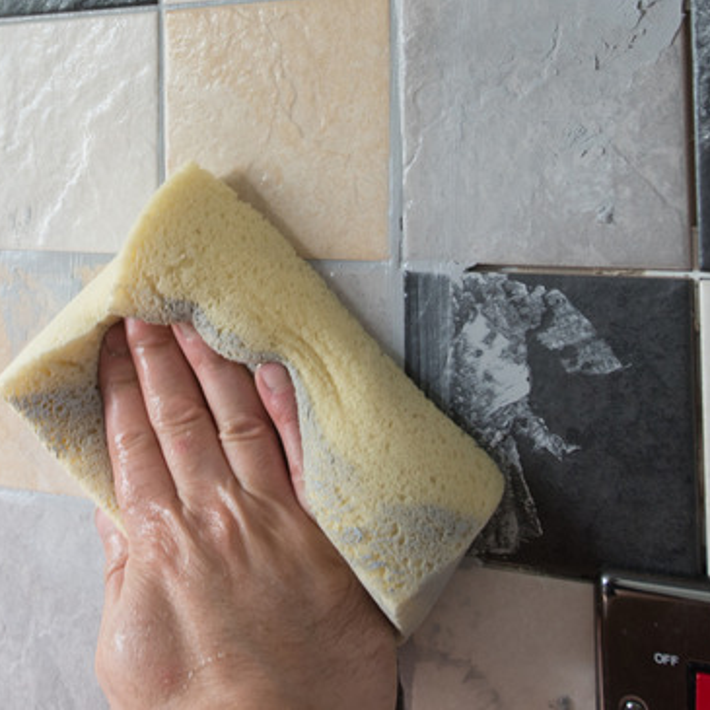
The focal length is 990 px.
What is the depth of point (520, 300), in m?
0.346
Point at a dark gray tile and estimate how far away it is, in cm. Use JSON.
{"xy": [570, 413], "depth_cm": 34.2}
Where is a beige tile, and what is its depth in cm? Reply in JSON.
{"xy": [288, 113], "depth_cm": 37.5}
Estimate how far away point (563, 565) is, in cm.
34.5
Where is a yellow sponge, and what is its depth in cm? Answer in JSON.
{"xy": [327, 356], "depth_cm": 34.5}
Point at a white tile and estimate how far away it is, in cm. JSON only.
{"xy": [63, 133], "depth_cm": 41.2}
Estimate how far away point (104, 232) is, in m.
0.403
